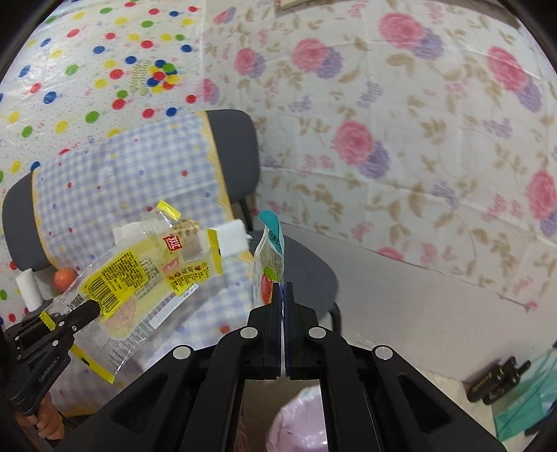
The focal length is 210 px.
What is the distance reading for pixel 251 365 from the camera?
0.06m

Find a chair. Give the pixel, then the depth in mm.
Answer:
(240,146), 541 mm

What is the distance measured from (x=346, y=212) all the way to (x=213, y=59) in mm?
789

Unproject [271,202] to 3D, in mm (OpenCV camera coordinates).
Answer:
(-32, -118, 732)

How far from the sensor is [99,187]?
390mm

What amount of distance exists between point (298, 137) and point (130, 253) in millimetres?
524

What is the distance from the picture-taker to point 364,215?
20.55 inches

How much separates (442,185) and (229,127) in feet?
1.81

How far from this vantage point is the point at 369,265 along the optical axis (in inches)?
22.42

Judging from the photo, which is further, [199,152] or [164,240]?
[199,152]

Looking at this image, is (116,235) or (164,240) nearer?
(164,240)

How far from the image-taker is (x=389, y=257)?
1.704 feet

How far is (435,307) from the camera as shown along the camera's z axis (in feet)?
1.52

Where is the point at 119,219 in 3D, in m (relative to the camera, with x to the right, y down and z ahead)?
(-0.417, -0.045, 0.441)

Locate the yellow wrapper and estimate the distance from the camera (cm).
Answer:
(146,278), 18.8 cm

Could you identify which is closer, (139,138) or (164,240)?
(164,240)

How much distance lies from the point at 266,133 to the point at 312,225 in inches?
12.83

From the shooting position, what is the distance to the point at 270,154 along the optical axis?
2.116ft

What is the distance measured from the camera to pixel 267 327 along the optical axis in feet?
0.27
